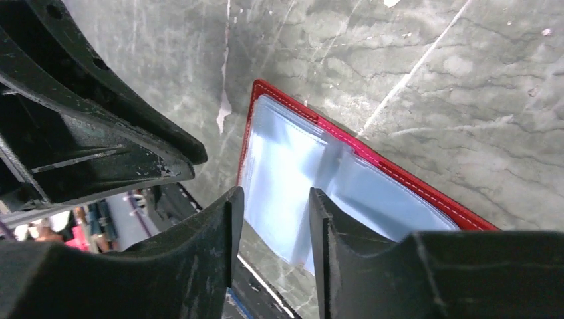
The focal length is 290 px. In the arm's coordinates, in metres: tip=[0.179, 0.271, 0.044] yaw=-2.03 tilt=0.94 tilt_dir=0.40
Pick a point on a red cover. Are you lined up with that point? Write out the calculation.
Red cover: at (467, 219)
Going straight down, the gripper lands at: (312, 180)
Offset right in the picture ≈ 0.079 m
Offset up in the picture ≈ 0.003 m
Picture right, in the arm's axes = (cos(yaw), sin(yaw)) = (cos(-2.03), sin(-2.03)) = (-0.443, -0.896)
Picture up, in the arm's axes = (-sin(yaw), cos(yaw)) = (0.896, -0.443)
Move = offset right · picture right + offset up · picture up = 0.079 · (-0.443, -0.896) + 0.003 · (0.896, -0.443) = (-0.032, -0.072) m
Goal = tip + move = (0.179, 0.271) + (-0.032, -0.072) = (0.147, 0.199) m
Length of the move = √((-0.032)² + (-0.072)²) = 0.079 m
Lined up (within 0.02 m)? 0.079 ≥ 0.02, so no
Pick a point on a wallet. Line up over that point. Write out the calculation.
Wallet: at (302, 154)
Going straight down, the gripper lands at: (312, 180)
Offset right in the picture ≈ -0.008 m
Offset up in the picture ≈ 0.014 m
Picture right, in the arm's axes = (cos(yaw), sin(yaw)) = (cos(-2.03), sin(-2.03)) = (-0.443, -0.896)
Picture up, in the arm's axes = (-sin(yaw), cos(yaw)) = (0.896, -0.443)
Move = offset right · picture right + offset up · picture up = -0.008 · (-0.443, -0.896) + 0.014 · (0.896, -0.443) = (0.016, 0.001) m
Goal = tip + move = (0.179, 0.271) + (0.016, 0.001) = (0.195, 0.272) m
Length of the move = √(0.016² + 0.001²) = 0.016 m
Lined up to begin with (within 0.02 m)? 0.016 < 0.02, so yes
